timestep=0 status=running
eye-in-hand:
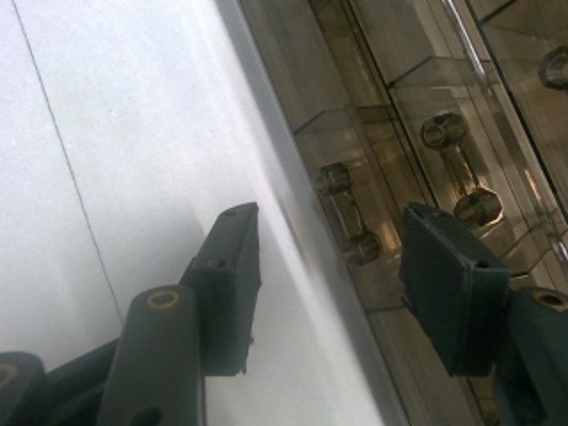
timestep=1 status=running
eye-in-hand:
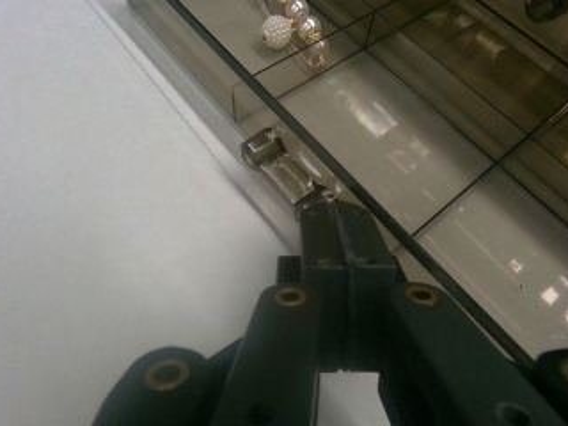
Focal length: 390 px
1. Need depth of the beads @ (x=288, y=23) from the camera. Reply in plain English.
Depth: 15.8 cm.
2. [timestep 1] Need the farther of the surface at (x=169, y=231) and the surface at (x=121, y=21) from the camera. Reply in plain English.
The surface at (x=121, y=21) is deeper.
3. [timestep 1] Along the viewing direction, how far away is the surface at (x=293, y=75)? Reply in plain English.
Maybe 15.3 cm.
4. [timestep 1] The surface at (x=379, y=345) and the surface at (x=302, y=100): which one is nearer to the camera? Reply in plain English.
The closer one is the surface at (x=379, y=345).
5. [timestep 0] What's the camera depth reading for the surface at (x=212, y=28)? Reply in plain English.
The surface at (x=212, y=28) sits about 14.2 cm away.
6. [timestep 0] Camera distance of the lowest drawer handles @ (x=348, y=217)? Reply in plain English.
Close to 13.3 cm.
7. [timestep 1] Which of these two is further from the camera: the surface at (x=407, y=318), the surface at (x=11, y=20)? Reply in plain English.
Farther: the surface at (x=11, y=20)
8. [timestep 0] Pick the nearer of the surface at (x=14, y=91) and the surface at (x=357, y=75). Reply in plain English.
That would be the surface at (x=14, y=91).
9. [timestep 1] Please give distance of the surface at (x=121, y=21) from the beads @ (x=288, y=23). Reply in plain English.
Around 6.8 cm, point to point.
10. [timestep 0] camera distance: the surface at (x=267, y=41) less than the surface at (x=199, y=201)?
no
